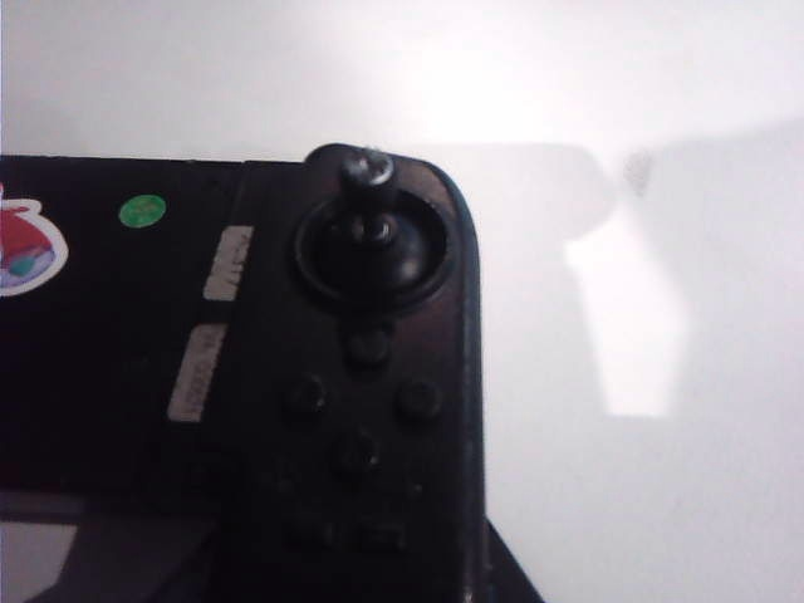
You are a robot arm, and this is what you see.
Spin the picture a full turn in its own plane. Which side of the remote control is the red-and-white cartoon sticker located at (32, 241) on then, left or right? Left.
Turn the picture a quarter turn counterclockwise: would the pale sticker located at (191, 390) be above or below the red-and-white cartoon sticker located at (32, 241)? Above.
If the photo were rotated 360 degrees, which side would the remote control end up on, left or right? Left.
